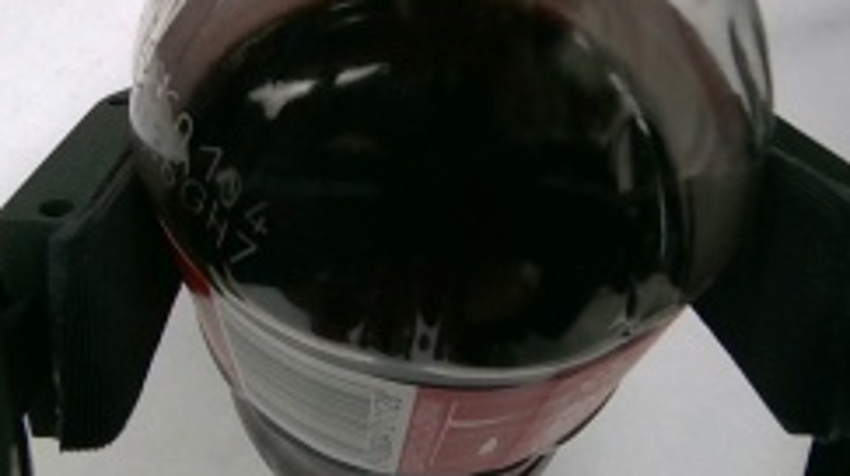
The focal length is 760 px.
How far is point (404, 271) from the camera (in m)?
0.069
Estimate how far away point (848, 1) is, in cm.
27.8
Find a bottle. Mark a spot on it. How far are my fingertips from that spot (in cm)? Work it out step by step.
Where the fingertips would meet: pixel (435, 140), depth ≈ 11.2 cm
Bottle: pixel (452, 99), depth ≈ 6.6 cm
Forward = object depth - fingertip depth = 6.6 - 11.2 = -4.6 cm
Right of the fingertips ≈ -0.2 cm
Down from the fingertips ≈ -0.4 cm
Distance = √(forward² + right² + down²) = √((-4.6)² + (-0.2)² + (-0.4)²) = 4.6 cm
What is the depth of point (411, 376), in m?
0.073
